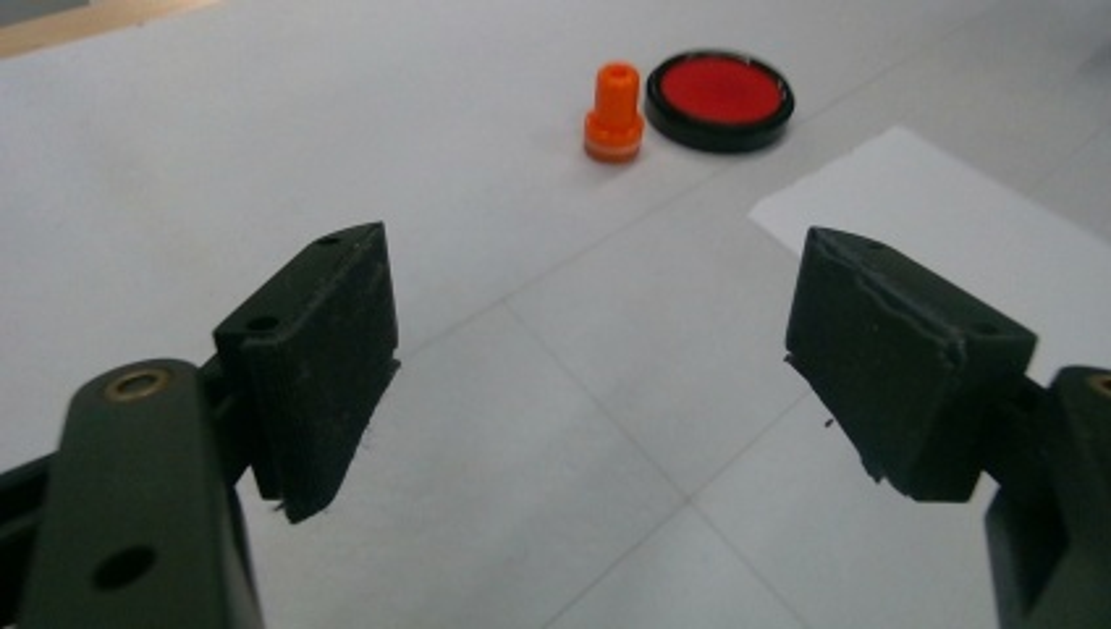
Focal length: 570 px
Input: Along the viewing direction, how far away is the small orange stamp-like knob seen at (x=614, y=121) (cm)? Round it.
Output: 24 cm
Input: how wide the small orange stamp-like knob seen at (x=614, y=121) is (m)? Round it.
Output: 0.02 m
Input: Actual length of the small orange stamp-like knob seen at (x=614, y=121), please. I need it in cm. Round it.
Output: 4 cm
